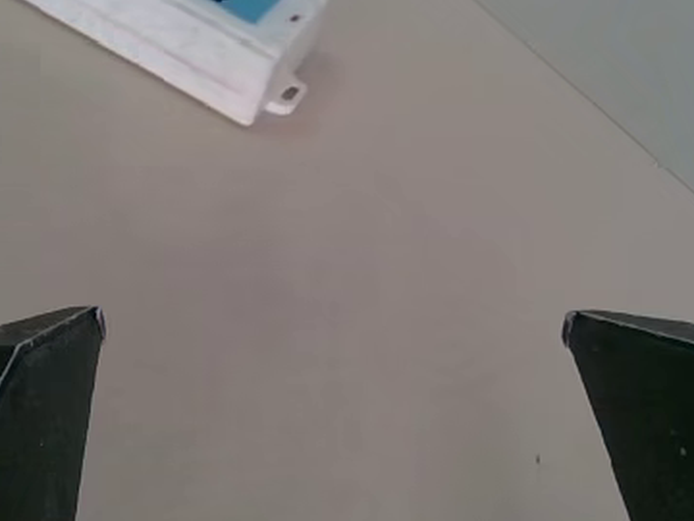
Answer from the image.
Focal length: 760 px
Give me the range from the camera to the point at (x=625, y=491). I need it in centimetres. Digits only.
9.3
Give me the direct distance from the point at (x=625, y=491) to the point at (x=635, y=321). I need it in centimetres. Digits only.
2.0
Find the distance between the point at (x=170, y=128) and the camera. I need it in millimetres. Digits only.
272
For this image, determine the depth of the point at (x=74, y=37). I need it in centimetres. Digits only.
27.7
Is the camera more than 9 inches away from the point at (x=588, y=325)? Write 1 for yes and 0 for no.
0
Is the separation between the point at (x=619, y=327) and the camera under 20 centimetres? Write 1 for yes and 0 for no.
1
